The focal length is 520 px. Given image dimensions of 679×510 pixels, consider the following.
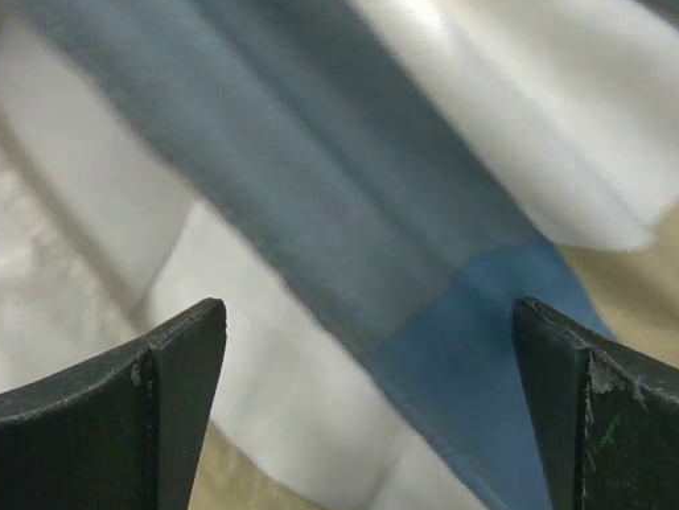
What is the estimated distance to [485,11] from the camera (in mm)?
135

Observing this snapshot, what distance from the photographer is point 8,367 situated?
0.18 metres

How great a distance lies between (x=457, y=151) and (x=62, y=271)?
0.14 m

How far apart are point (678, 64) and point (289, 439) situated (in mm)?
173

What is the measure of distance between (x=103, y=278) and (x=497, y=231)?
141 millimetres

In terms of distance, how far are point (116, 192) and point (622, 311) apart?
17.5 cm

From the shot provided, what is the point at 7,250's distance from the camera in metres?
0.18

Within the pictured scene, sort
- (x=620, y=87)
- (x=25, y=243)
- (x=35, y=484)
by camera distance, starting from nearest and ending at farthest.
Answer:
(x=35, y=484)
(x=620, y=87)
(x=25, y=243)

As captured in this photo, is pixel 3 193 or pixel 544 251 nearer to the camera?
pixel 544 251

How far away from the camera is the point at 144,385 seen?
0.327 feet

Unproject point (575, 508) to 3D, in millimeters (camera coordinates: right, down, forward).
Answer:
(48, 51, 101)

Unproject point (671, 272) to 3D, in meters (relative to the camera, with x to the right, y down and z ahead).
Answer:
(0.090, 0.005, 0.134)

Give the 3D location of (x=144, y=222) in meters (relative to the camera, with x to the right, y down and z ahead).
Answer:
(-0.073, -0.012, 0.198)

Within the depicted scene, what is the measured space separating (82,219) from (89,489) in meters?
0.13

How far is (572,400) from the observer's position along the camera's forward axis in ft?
0.33

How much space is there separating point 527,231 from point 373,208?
0.04 metres

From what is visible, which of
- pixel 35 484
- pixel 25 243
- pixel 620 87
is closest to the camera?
pixel 35 484

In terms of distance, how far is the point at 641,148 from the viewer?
5.28 inches

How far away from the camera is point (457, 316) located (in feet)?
0.49

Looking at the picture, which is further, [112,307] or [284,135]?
[112,307]

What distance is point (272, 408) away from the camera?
201 millimetres

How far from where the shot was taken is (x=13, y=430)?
0.213ft
